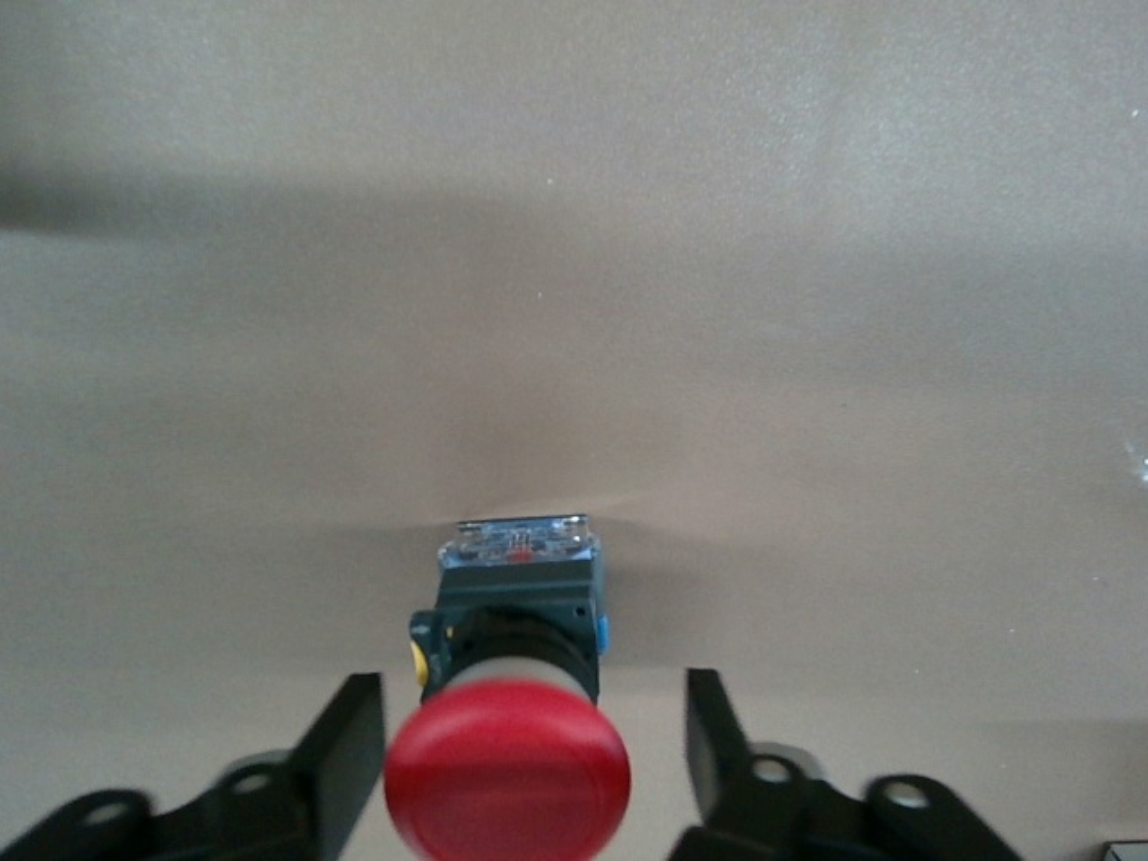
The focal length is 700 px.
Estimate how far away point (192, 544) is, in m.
0.173
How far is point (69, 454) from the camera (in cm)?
16.3
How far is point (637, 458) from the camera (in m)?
0.171
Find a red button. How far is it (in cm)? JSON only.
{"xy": [508, 770], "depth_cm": 10.4}
